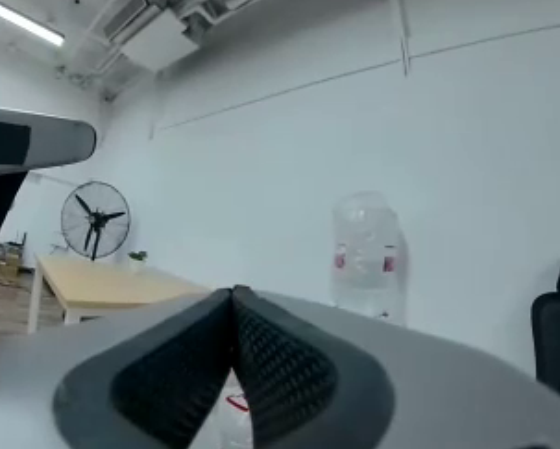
- farther from lens, the spot at pixel (133, 146) or the spot at pixel (152, 250): The spot at pixel (133, 146).
- the spot at pixel (102, 174) distance from viewpoint: 3.42 m.
- nearer item, the spot at pixel (185, 74) vs the spot at pixel (470, 315): The spot at pixel (470, 315).
- distance from camera to the spot at pixel (235, 228): 1.80 m.
